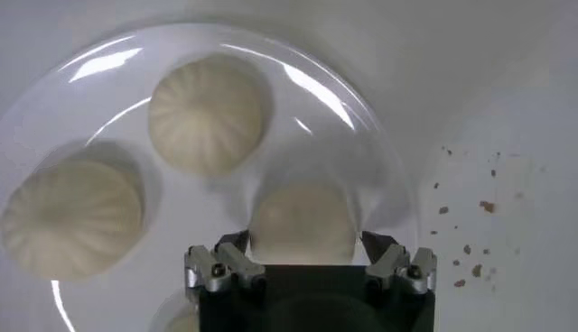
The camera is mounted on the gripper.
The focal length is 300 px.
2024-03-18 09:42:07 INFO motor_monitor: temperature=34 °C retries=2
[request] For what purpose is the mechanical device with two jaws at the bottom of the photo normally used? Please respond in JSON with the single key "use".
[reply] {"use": "gripping and moving objects"}
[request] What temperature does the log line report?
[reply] 34 °C
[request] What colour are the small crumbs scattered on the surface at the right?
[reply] Brown.
[request] Distance between the surface at <50, 106> and the plate @ <379, 145> please
[reply] approx 23.9cm
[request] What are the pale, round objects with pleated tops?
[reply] They appear to be steamed buns.
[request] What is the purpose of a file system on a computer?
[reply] A file system organises how data is stored and retrieved on a storage device.
